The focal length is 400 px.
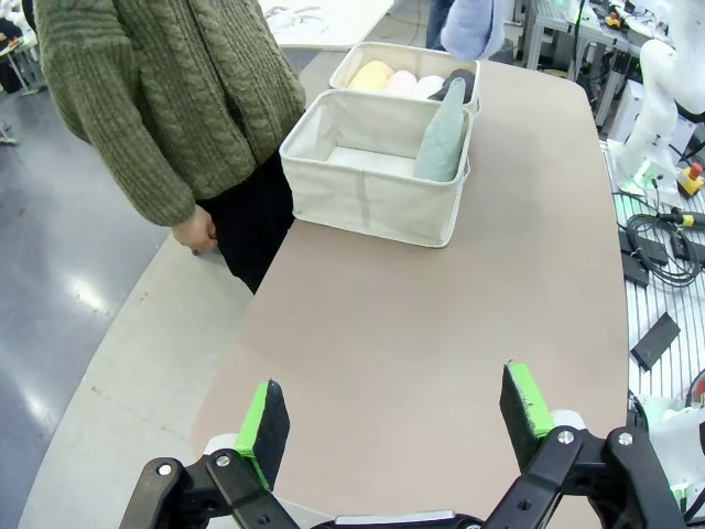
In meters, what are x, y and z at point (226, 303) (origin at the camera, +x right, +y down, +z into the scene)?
(-0.521, 0.146, 1.622)

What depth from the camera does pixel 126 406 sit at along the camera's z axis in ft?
4.464

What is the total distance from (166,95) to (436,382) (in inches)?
22.99

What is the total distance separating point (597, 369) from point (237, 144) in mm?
689

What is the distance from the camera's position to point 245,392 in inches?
20.45

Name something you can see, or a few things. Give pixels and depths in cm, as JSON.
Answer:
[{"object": "white roll", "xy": [429, 87], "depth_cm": 78.9}, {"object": "bare worktop", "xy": [441, 320], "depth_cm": 57.0}]

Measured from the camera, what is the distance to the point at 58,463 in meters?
1.203

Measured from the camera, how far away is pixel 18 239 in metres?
1.965

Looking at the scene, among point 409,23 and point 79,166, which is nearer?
point 79,166

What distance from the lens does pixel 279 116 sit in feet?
2.345

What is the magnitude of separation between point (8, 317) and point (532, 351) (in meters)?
2.441

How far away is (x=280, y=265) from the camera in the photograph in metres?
0.640

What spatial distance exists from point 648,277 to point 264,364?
0.829 m

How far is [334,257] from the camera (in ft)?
2.109

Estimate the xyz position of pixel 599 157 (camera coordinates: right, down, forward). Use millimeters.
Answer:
(573, -257, 771)

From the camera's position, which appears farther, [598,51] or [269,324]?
[598,51]

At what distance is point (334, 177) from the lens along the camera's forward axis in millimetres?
586

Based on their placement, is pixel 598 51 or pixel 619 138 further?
pixel 598 51
